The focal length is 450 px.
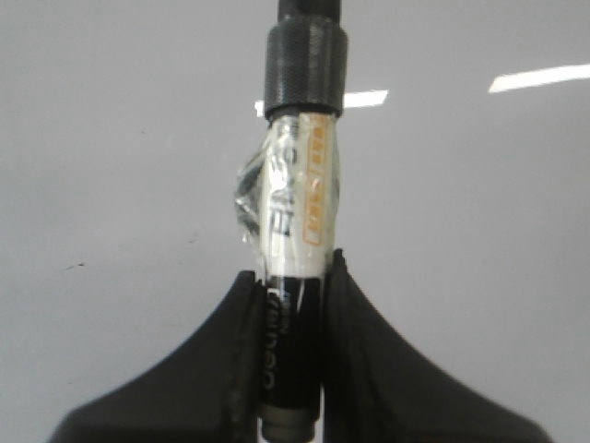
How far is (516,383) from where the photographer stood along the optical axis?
290mm

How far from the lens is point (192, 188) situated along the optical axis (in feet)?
0.813

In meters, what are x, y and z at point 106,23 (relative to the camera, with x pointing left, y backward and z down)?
(0.097, -0.233, -0.090)

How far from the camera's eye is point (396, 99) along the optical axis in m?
0.261

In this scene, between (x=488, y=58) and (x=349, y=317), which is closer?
(x=349, y=317)

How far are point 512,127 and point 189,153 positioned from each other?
0.190 metres

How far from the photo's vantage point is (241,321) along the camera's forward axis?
0.093 meters

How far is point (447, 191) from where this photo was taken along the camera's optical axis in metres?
0.271

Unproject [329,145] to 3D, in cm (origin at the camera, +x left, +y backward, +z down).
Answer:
(-0.9, -11.5, -1.4)

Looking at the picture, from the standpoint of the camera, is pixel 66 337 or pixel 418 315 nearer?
pixel 66 337

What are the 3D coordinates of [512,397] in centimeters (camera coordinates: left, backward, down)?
(-13.8, -29.1, 12.5)

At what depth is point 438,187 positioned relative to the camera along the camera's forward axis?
0.885ft

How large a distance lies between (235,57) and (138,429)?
8.66 inches

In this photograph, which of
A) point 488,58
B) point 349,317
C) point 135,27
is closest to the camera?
point 349,317

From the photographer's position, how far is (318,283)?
0.110m

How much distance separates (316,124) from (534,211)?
220 mm

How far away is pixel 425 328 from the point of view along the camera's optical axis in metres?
0.277

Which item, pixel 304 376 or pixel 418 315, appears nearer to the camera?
pixel 304 376

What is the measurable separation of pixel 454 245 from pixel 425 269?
2.3 cm

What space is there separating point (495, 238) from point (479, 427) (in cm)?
24.2

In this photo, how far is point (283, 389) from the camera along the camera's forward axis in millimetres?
105

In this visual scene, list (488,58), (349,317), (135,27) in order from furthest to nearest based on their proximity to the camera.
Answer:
(488,58) > (135,27) > (349,317)

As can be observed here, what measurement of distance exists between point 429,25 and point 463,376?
8.35 inches
